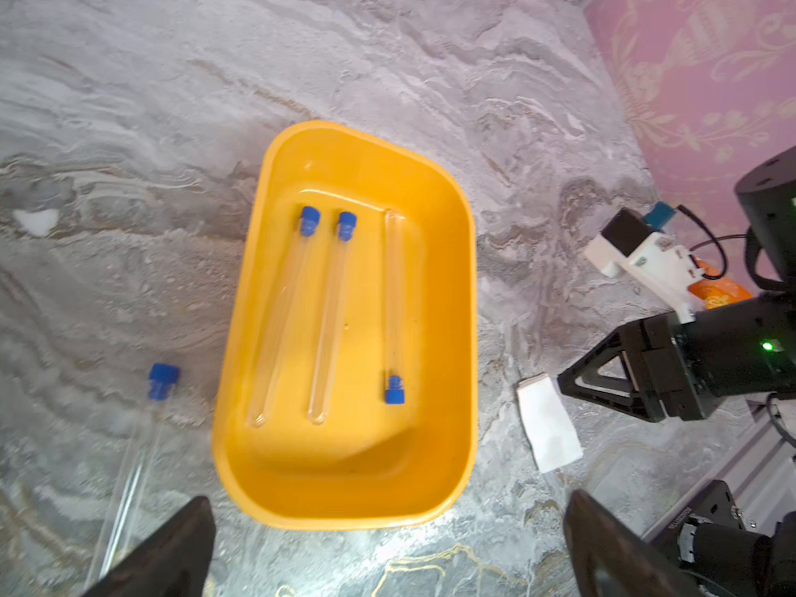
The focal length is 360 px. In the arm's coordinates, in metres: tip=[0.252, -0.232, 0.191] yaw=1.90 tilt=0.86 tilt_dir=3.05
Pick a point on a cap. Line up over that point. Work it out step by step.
Cap: at (347, 221)
Going straight down, the gripper lands at: (283, 458)
Offset right in the picture ≈ 0.036 m
Offset up in the picture ≈ 0.171 m
Picture right, in the arm's axes = (cos(yaw), sin(yaw)) = (cos(1.90), sin(1.90)) = (-0.323, 0.946)
Picture up, in the arm's axes = (-sin(yaw), cos(yaw)) = (-0.946, -0.323)
Move = offset right × picture right + offset up × picture up = 0.036 × (-0.323, 0.946) + 0.171 × (-0.946, -0.323) = (-0.173, -0.021) m
Target = tip + move = (0.252, -0.232) + (-0.173, -0.021) = (0.079, -0.253) m
Length of the move = √((-0.173)² + (-0.021)²) = 0.174 m
Already lined up (within 0.02 m)? 0.174 ≥ 0.02, so no
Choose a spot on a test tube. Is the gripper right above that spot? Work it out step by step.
Test tube: at (333, 309)
Going straight down, the gripper lands at: (283, 458)
Offset right in the picture ≈ 0.030 m
Offset up in the picture ≈ 0.102 m
Picture right, in the arm's axes = (cos(yaw), sin(yaw)) = (cos(1.90), sin(1.90)) = (-0.323, 0.946)
Picture up, in the arm's axes = (-sin(yaw), cos(yaw)) = (-0.946, -0.323)
Move = offset right × picture right + offset up × picture up = 0.030 × (-0.323, 0.946) + 0.102 × (-0.946, -0.323) = (-0.106, -0.005) m
Target = tip + move = (0.252, -0.232) + (-0.106, -0.005) = (0.146, -0.237) m
Length of the move = √((-0.106)² + (-0.005)²) = 0.106 m
Lined up (within 0.02 m)? 0.106 ≥ 0.02, so no
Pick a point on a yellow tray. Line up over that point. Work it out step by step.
Yellow tray: at (375, 469)
Going straight down, the gripper lands at: (283, 458)
Offset right in the picture ≈ 0.068 m
Offset up in the picture ≈ -0.011 m
Picture right, in the arm's axes = (cos(yaw), sin(yaw)) = (cos(1.90), sin(1.90)) = (-0.323, 0.946)
Picture up, in the arm's axes = (-sin(yaw), cos(yaw)) = (-0.946, -0.323)
Move = offset right × picture right + offset up × picture up = 0.068 × (-0.323, 0.946) + (-0.011) × (-0.946, -0.323) = (-0.012, 0.068) m
Target = tip + move = (0.252, -0.232) + (-0.012, 0.068) = (0.240, -0.164) m
Length of the move = √((-0.012)² + 0.068²) = 0.069 m
Already lined up (within 0.02 m)? 0.069 ≥ 0.02, so no
